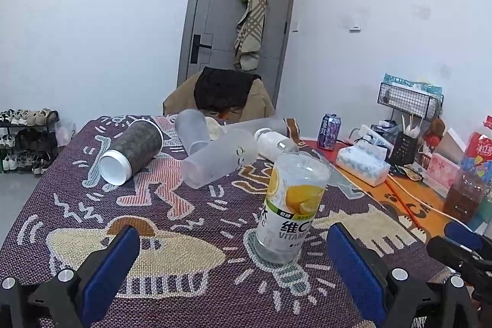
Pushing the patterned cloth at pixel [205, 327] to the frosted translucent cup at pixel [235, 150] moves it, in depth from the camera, farther
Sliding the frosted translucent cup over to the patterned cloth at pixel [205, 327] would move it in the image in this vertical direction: down.
